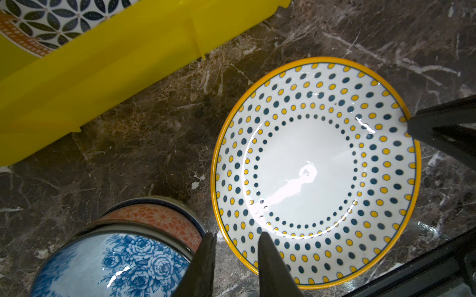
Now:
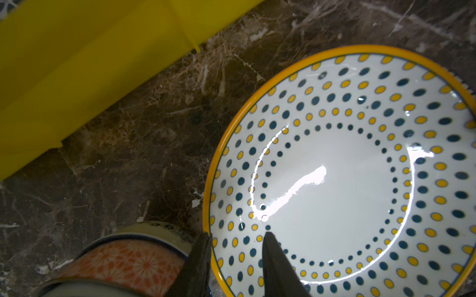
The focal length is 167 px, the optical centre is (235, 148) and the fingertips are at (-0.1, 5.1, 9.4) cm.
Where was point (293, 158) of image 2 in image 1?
[278, 144]
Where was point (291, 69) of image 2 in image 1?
[280, 69]
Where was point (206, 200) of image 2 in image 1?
[212, 178]
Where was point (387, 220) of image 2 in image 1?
[349, 193]
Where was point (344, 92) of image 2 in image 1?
[318, 91]
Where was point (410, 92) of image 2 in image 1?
[363, 94]
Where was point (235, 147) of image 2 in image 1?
[230, 138]
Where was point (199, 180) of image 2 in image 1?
[199, 165]
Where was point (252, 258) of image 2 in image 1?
[251, 226]
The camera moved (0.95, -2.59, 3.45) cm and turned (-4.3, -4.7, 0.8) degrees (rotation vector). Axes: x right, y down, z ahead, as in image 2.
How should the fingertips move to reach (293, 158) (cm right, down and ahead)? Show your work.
Match in image 1: (278, 144)
Lens distortion: small
Corrected for the turn = (278, 144) rotated by (4.3, 4.7, -0.8) degrees = (293, 130)
Parallax in y = 130 − 158 = -28 px
Pixels from centre = 130 − 148 = -18 px
Depth = (focal length × move down − pixels from centre × move ahead) ÷ parallax = (167 × (-2.59) − (-18) × 3.45) ÷ (-28) = (-432.53 − (-62.1)) ÷ (-28) = -370.43 ÷ (-28) = 13.2 cm
Right of the camera = (x − centre x) × depth ÷ focal length = (293 − 235) × 13.2 ÷ 167 = 4.6 cm
Down from the camera = (y − centre y) × depth ÷ focal length = (158 − 148) × 13.2 ÷ 167 = 0.8 cm
From the fingertips = (right, down, depth) − fingertips = (4.6, 0.8, 13.2) − (-0.1, 5.1, 9.4) = (4.7, -4.3, 3.8) cm
Between the fingers? no
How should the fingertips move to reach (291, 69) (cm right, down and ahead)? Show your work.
Match in image 1: (280, 69)
Lens distortion: small, but non-square pixels can throw off triangulation
Depth ≈ 9.9 cm
Right of the camera ≈ 3.3 cm
Down from the camera ≈ -4.4 cm
From the fingertips = (right, down, depth) − fingertips = (3.3, -4.4, 9.9) − (-0.1, 5.1, 9.4) = (3.4, -9.5, 0.5) cm
Between the fingers? no
